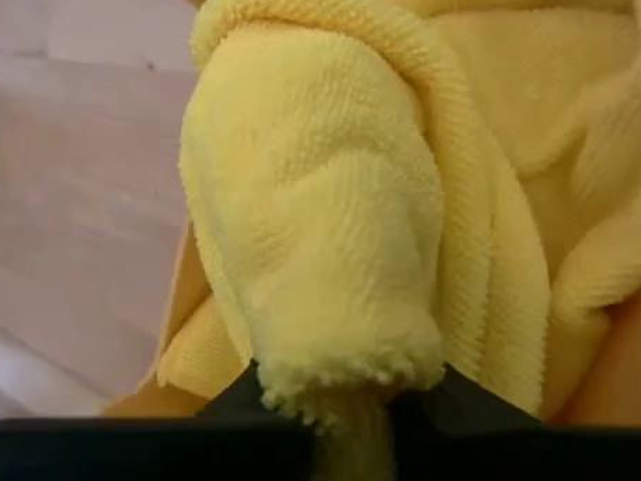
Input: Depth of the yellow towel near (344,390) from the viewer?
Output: The depth is 7.0cm.
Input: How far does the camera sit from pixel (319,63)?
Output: 8.9cm from the camera.
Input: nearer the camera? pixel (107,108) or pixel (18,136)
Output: The closer one is pixel (107,108).
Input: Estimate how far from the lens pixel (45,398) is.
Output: Depth: 29.6cm.
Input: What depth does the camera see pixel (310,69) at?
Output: Maybe 8.9cm.
